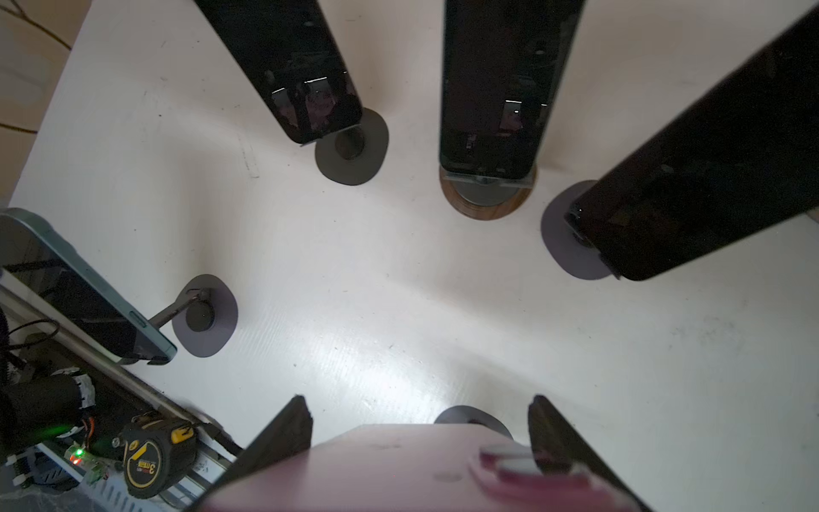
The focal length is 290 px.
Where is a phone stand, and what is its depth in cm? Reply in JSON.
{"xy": [351, 152], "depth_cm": 30.6}
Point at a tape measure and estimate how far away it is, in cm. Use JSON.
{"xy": [160, 441], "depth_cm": 28.4}
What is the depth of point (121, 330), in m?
0.233
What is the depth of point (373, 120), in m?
0.312
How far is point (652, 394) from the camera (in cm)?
24.9
